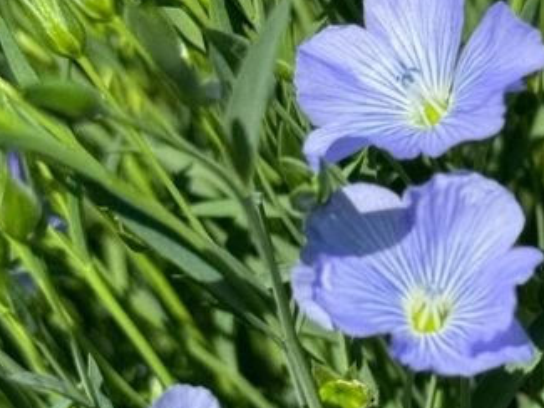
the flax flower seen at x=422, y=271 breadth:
2.3cm
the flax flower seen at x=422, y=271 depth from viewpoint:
24.9cm
